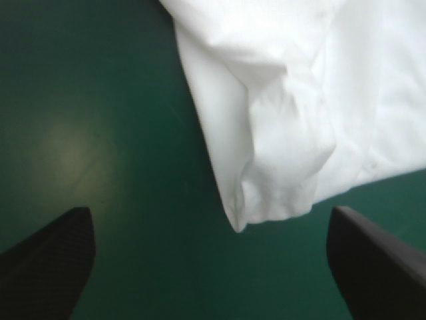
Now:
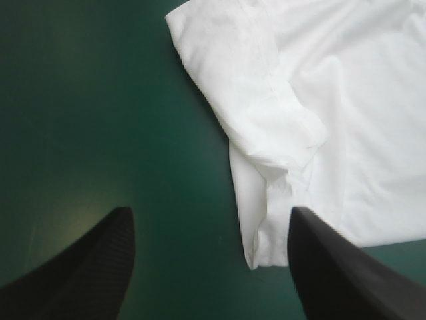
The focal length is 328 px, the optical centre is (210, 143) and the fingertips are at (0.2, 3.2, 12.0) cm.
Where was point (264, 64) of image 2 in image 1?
out of view
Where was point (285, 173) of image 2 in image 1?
[281, 74]
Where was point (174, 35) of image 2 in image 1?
out of view
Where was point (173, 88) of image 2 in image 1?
out of view
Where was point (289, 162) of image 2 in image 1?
[286, 50]
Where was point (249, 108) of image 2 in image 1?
out of view
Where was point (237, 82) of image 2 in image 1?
out of view
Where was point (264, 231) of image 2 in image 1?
[252, 180]
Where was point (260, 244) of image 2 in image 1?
[246, 201]
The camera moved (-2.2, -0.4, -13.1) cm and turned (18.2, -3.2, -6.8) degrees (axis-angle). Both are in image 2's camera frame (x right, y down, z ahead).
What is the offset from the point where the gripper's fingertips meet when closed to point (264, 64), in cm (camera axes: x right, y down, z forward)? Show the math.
Same point in image 1: out of view, so can't triangulate
Depth by eye ≈ 33.0 cm
Right of the camera = (x - centre x) * depth / focal length = (264 - 210) * 33.0 / 328 = 5.4 cm
Down from the camera = (y - centre y) * depth / focal length = (64 - 143) * 33.0 / 328 = -7.9 cm
Offset = (right, down, depth) - fingertips = (5.4, -7.9, 33.0) - (0.2, 3.2, 12.0) = (5.2, -11.1, 21.0) cm
Between the fingers? no
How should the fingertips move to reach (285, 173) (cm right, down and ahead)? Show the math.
Same point in image 1: (281, 74)
Lens distortion: small
With the camera's turn undone = (281, 74) rotated by (-18.2, 3.2, 6.8) degrees = (301, 189)
Parallax in x = 301 - 285 = 16 px
Pixels from centre = 301 - 210 = 91 px
Depth = (focal length * move right - pixels from centre * move ahead) / parallax = (328 * (-2.2) - 91 * (-13.1)) / 16 = (-721.6 - (-1192.1)) / 16 = 470.5 / 16 = 29.4 cm
Right of the camera = (x - centre x) * depth / focal length = (285 - 210) * 29.4 / 328 = 6.7 cm
Down from the camera = (y - centre y) * depth / focal length = (173 - 143) * 29.4 / 328 = 2.7 cm
Offset = (right, down, depth) - fingertips = (6.7, 2.7, 29.4) - (0.2, 3.2, 12.0) = (6.5, -0.5, 17.4) cm
Between the fingers? no
